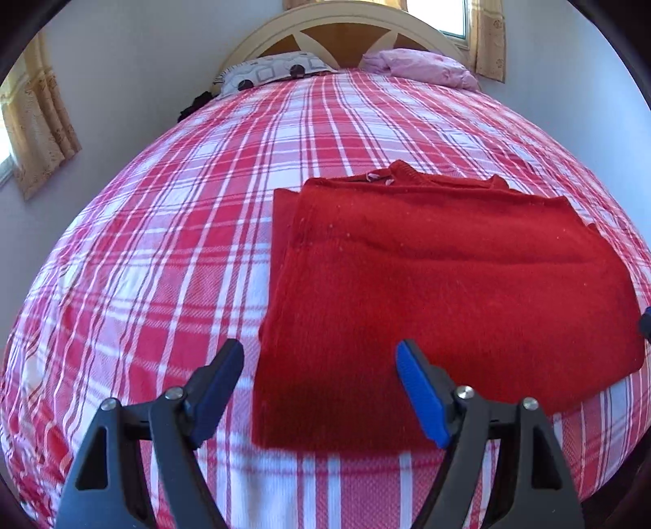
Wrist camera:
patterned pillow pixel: [268, 73]
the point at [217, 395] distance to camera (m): 0.078
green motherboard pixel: no green motherboard visible
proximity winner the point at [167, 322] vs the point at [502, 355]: point at [502, 355]
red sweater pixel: [447, 277]
